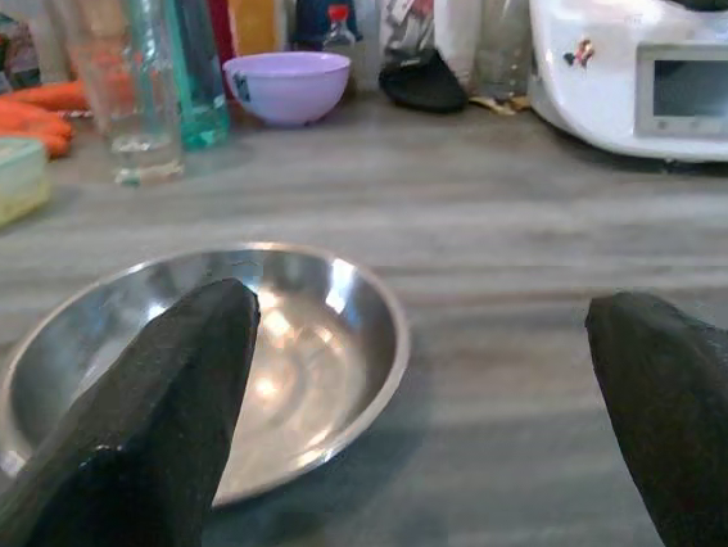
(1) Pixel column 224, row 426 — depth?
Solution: 8.2 cm from the camera.
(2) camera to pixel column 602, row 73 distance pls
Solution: Roughly 45.5 cm from the viewpoint.
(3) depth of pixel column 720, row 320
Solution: It's 26.5 cm away.
